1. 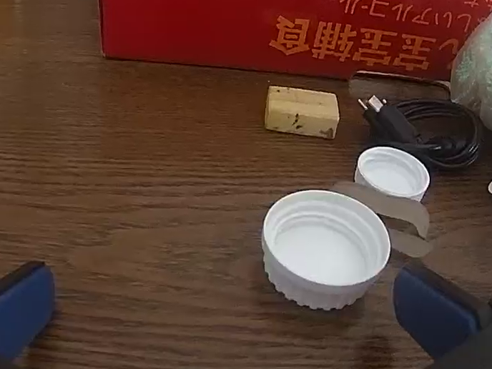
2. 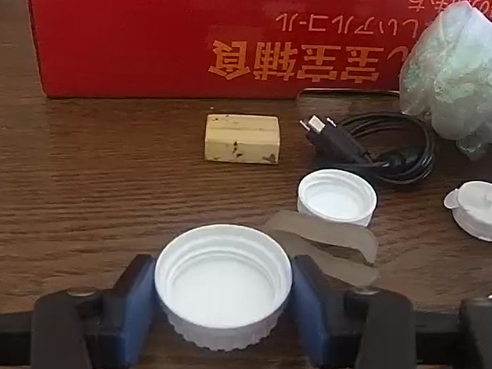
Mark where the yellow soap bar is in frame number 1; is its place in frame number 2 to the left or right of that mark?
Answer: Left
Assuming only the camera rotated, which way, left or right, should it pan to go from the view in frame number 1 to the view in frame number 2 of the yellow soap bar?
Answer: Right
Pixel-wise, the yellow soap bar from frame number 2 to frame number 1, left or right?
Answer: Right
